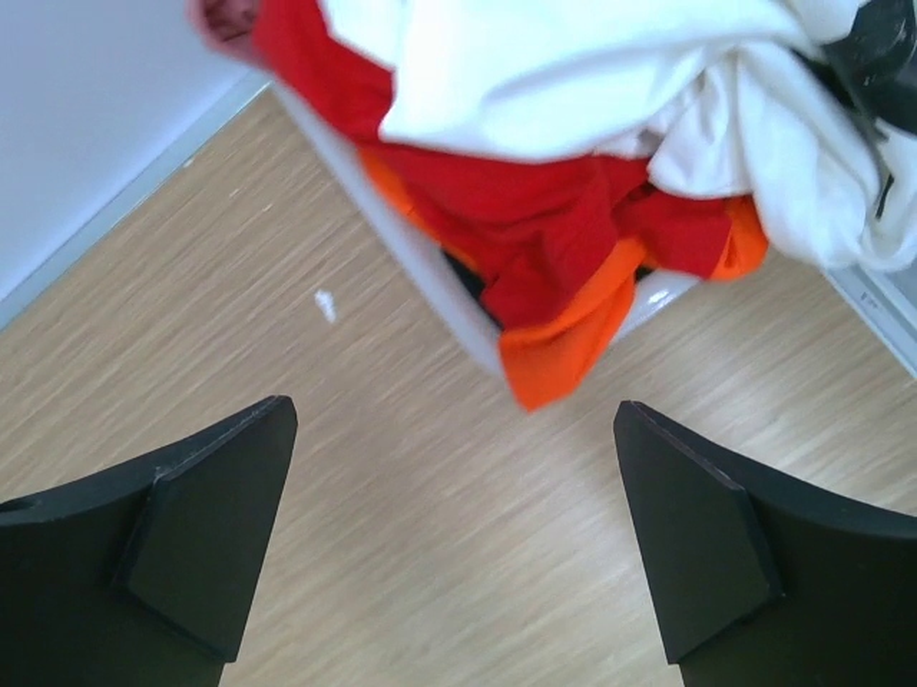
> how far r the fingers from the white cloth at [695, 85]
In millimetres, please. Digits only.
182
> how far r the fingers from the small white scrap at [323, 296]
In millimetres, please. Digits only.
330
